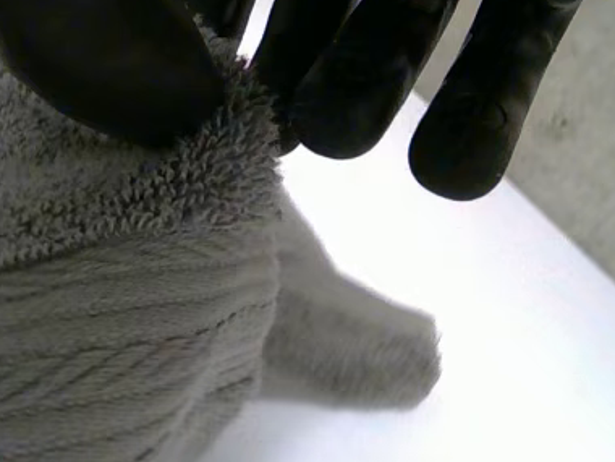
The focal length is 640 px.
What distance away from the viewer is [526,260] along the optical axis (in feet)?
1.848

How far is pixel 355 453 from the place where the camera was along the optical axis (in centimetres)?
29.6

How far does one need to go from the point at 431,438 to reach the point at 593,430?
0.151 metres

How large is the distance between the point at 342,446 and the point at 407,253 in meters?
0.192

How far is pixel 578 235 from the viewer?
2.142 ft

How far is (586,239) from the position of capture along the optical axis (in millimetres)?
650

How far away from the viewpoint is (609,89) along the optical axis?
1.990 ft

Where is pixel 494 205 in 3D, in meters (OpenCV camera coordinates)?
(0.174, -0.025, 0.611)

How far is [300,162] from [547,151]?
12.01 inches

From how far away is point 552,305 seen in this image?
528mm

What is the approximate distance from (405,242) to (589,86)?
282 millimetres

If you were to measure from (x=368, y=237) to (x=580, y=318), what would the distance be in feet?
0.697

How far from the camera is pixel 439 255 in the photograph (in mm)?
483

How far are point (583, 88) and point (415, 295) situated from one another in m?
0.323

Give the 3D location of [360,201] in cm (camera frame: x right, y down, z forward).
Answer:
(3.8, -2.2, 47.4)

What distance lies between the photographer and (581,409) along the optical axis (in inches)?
17.10

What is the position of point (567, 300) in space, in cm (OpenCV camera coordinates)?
(21.6, 5.8, 55.3)

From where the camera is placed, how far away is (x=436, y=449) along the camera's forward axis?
0.325 m
